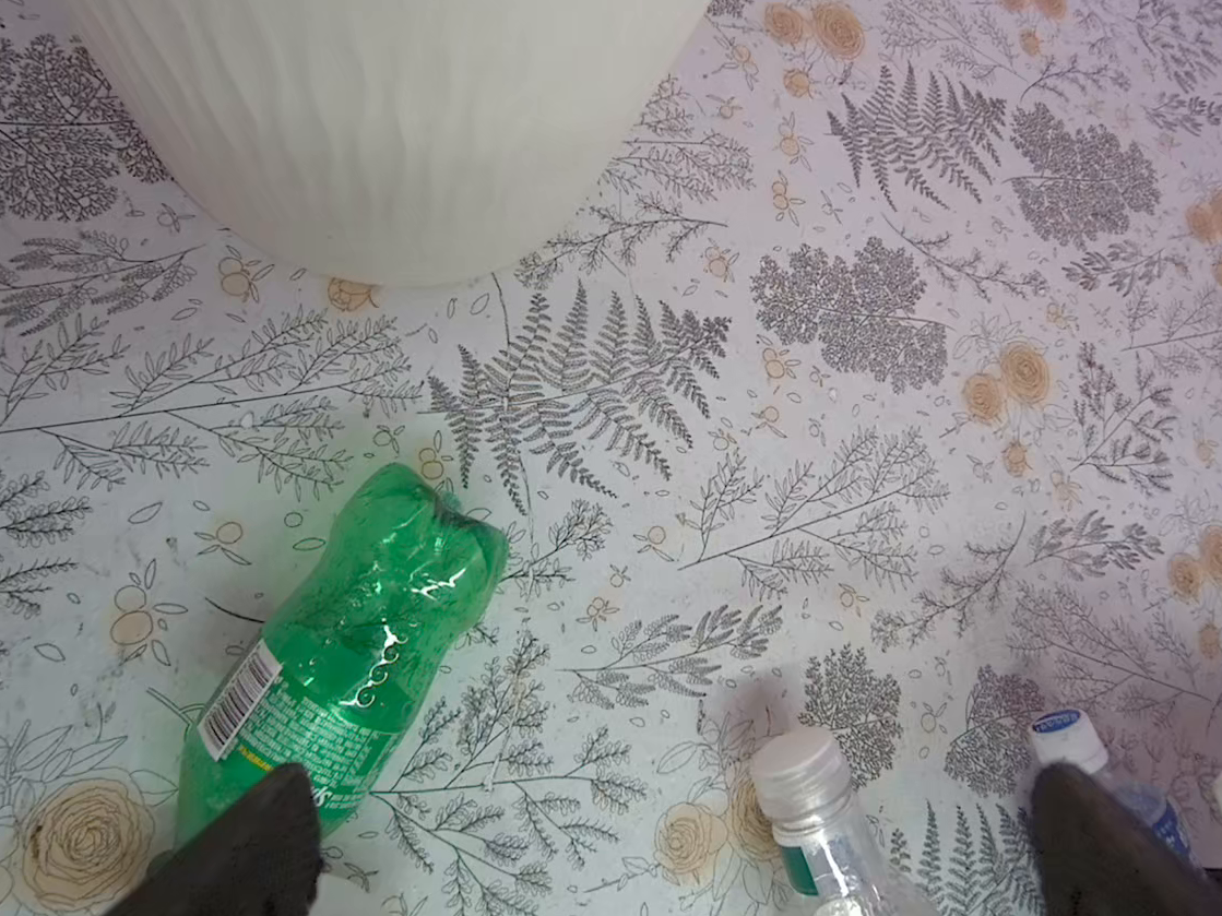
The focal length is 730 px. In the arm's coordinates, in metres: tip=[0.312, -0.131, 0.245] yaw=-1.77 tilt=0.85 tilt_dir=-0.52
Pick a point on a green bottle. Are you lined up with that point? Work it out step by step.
Green bottle: pixel (322, 699)
Where the gripper would land if lowered straight down: (479, 702)
Gap right in the picture ≈ -0.055 m
Gap up in the picture ≈ 0.006 m
Picture right, in the arm's axes = (cos(yaw), sin(yaw)) = (cos(-1.77), sin(-1.77)) = (-0.198, -0.980)
Picture up, in the arm's axes = (-sin(yaw), cos(yaw)) = (0.980, -0.198)
Move = gap right × picture right + gap up × picture up = -0.055 × (-0.198, -0.980) + 0.006 × (0.980, -0.198) = (0.017, 0.053) m
Goal = tip + move = (0.312, -0.131) + (0.017, 0.053) = (0.329, -0.078) m
Distance to move = √(0.017² + 0.053²) = 0.056 m
Lined up (within 0.02 m)? 0.056 ≥ 0.02, so no
